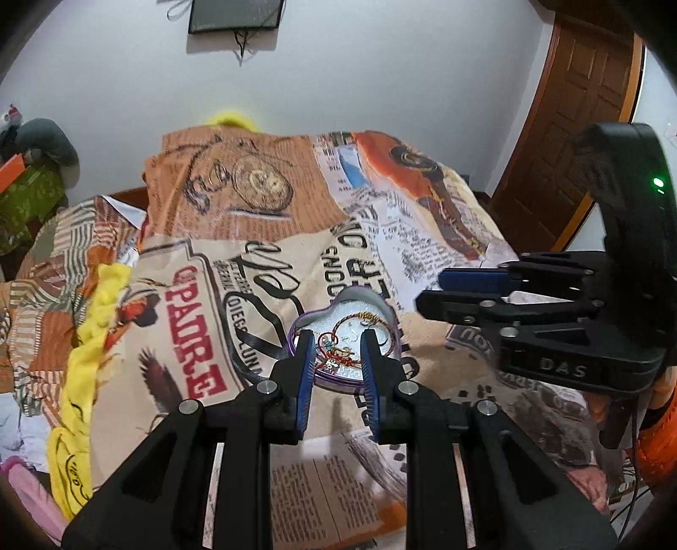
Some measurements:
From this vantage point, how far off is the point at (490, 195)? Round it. Maybe 199 centimetres.
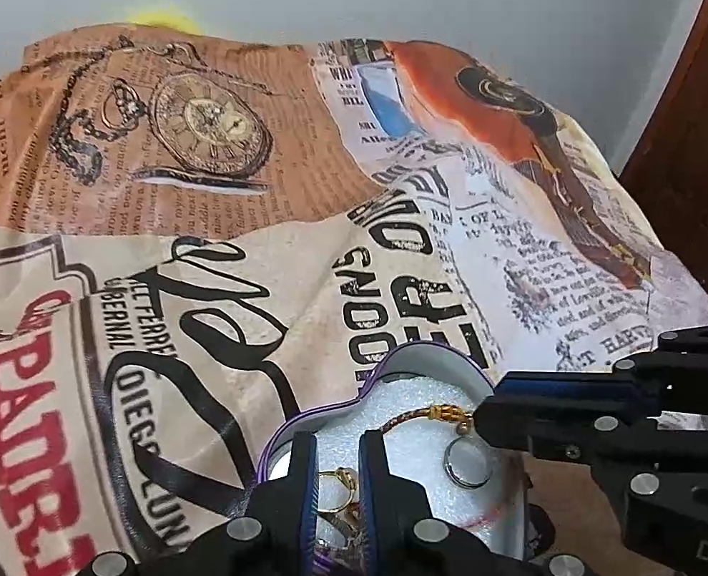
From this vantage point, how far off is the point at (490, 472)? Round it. Maybe 16 centimetres.
